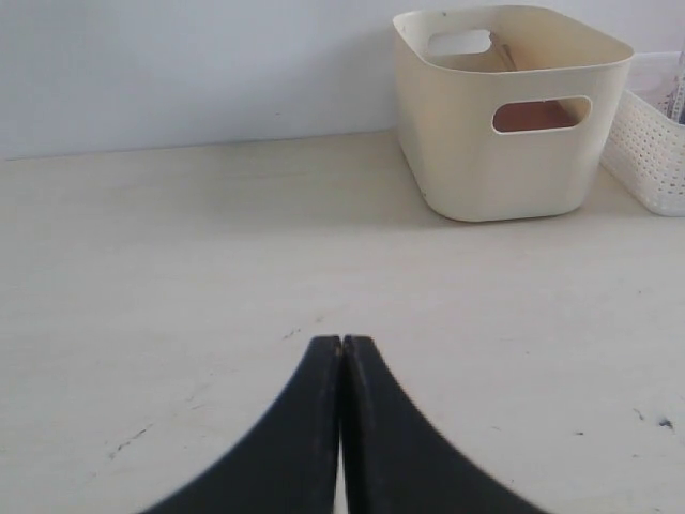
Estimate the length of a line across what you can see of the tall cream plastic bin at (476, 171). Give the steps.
Physical size ≈ 21.6 cm
Opposite edges: (398, 117), (615, 109)
Size in pixels = √((615 - 398)² + (117 - 109)²) = 217 px
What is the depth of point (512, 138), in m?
0.44
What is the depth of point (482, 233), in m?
0.47
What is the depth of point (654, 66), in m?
0.63
